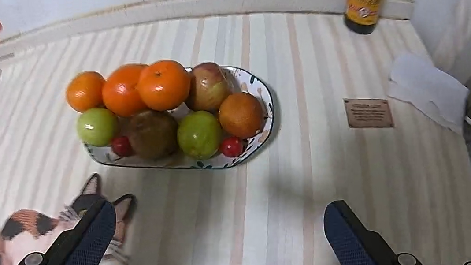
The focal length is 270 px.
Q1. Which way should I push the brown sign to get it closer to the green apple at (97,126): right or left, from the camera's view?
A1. Left

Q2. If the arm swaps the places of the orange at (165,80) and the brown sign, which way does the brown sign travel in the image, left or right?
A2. Left

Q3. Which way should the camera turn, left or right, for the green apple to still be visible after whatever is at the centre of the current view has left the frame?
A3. Left

